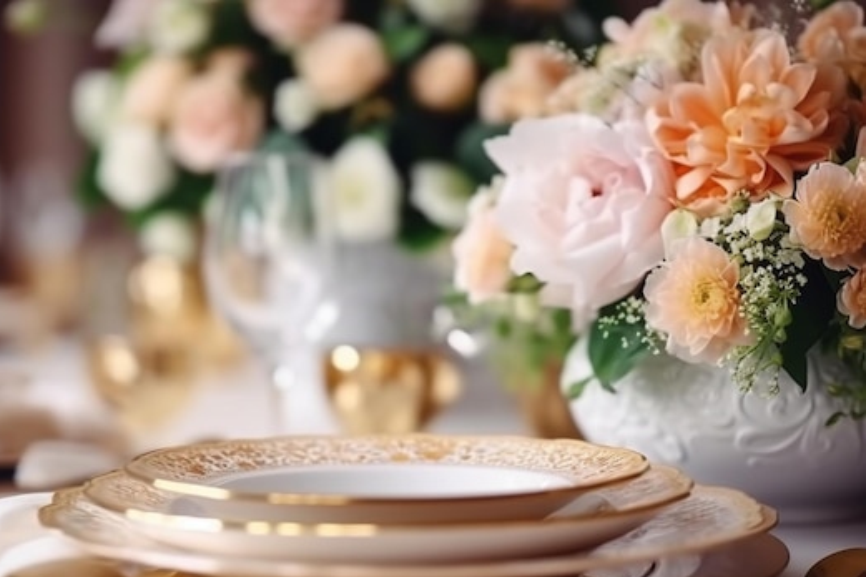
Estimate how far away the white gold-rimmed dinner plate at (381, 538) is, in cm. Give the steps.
Endpoints: (91, 500), (690, 493)
Real size ≈ 24.2 cm
Size in pixels = √((690 − 91)² + (500 − 493)²) = 599 px
Focal length ≈ 2730 px
Distance = focal length × real size ÷ size in pixels = 2730 × 24.2 ÷ 599 = 110.3 cm
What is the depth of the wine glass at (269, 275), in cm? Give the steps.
Endpoints: (277, 152), (279, 432)
Real size ≈ 18.4 cm
Size in pixels = √((279 − 277)² + (432 − 152)²) = 280 px
Distance = focal length × real size ÷ size in pixels = 2730 × 18.4 ÷ 280 = 179.4 cm
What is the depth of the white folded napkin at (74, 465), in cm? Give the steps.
Endpoints: (17, 464), (120, 464)
Real size ≈ 5.7 cm
Size in pixels = 120 − 17 = 103 px
Distance = focal length × real size ÷ size in pixels = 2730 × 5.7 ÷ 103 = 151.1 cm
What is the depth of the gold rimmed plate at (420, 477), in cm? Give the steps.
Endpoints: (127, 470), (644, 470)
Real size ≈ 23.6 cm
Size in pixels = 644 − 127 = 517 px
Distance = focal length × real size ÷ size in pixels = 2730 × 23.6 ÷ 517 = 124.6 cm
